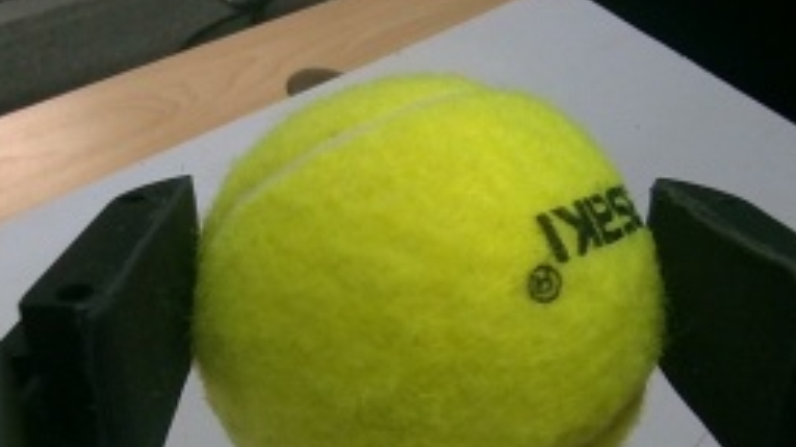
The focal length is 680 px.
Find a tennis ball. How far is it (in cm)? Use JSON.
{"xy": [429, 289], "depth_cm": 8.3}
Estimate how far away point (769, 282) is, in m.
0.08
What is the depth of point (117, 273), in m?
0.08
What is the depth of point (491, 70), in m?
0.48
